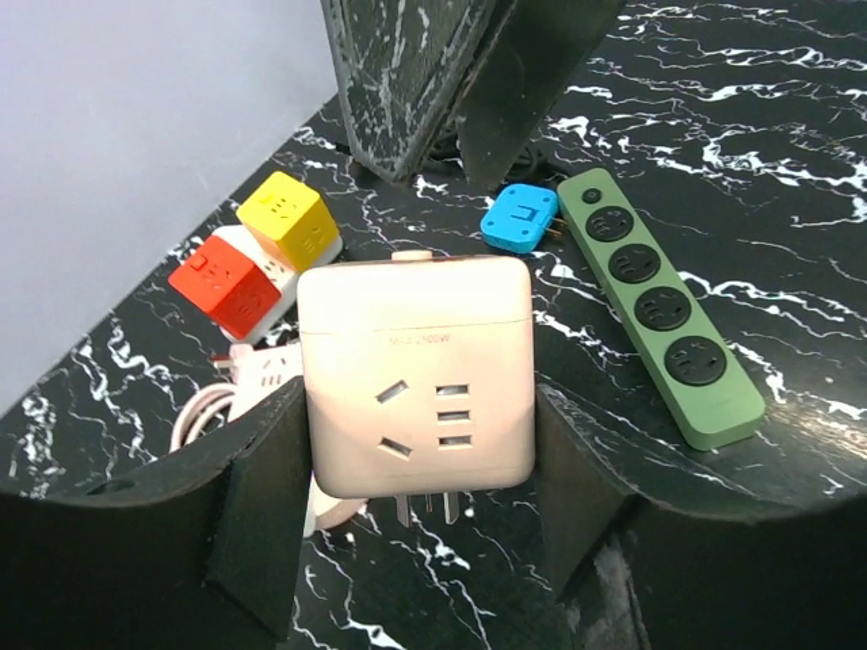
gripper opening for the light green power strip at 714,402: 4.9 cm
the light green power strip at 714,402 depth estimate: 32.1 cm
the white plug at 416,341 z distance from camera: 12.1 cm
